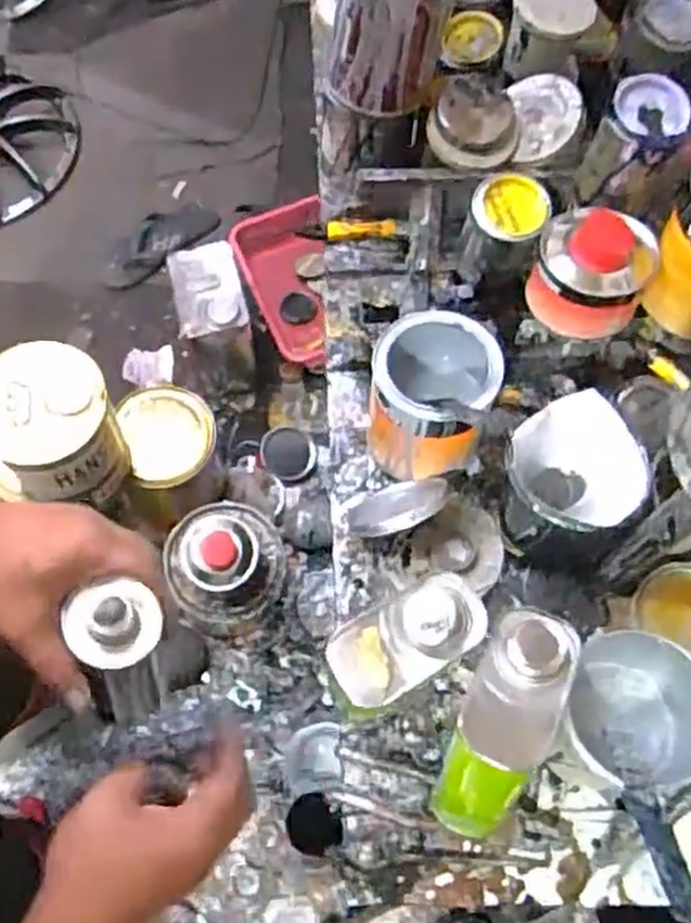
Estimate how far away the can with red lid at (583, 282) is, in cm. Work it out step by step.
Endpoints: (529, 272), (655, 272)
Physical size: about 11.6 cm
Apparent size = 655 - 529 = 126 px
Focal length: about 830 px
Depth = focal length * physical size / apparent size = 830 * 11.6 / 126 = 76.4 cm
